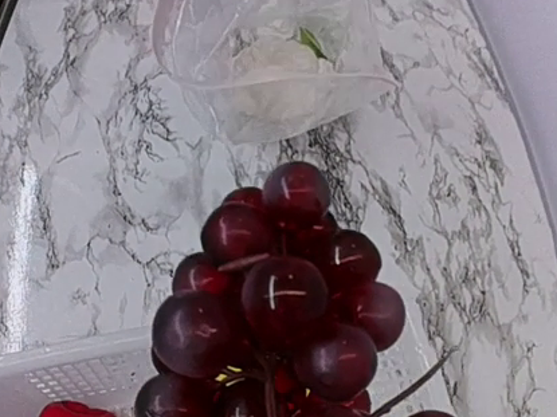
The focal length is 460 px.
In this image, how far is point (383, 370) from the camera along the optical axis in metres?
0.42

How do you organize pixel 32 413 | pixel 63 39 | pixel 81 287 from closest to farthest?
pixel 32 413
pixel 81 287
pixel 63 39

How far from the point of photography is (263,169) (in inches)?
19.15

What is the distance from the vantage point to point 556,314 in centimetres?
48.7

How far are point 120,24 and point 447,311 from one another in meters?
0.52

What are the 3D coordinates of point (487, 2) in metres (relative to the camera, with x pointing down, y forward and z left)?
(-0.359, 0.685, -0.355)

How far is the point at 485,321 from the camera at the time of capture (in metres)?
0.47

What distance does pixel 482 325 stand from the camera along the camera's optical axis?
462mm

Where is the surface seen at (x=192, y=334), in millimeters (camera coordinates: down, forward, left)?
(28, 101, 19)

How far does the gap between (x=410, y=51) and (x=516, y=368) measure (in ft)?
1.44

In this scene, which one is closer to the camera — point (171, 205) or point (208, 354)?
point (208, 354)

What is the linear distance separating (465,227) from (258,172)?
0.25m

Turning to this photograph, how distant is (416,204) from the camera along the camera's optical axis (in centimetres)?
50.7

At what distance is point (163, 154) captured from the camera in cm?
47.0

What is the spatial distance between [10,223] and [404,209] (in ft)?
1.37

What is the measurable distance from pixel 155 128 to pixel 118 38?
0.484 feet

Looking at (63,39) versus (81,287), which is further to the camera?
(63,39)

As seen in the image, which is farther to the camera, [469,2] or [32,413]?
[469,2]

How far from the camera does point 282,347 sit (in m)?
0.10

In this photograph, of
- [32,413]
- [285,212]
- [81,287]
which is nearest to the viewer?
[285,212]

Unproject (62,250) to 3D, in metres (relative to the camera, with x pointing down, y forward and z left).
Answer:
(0.038, 0.409, 0.207)

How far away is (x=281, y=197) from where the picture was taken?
0.12 meters

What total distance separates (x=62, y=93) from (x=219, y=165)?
20.5 cm
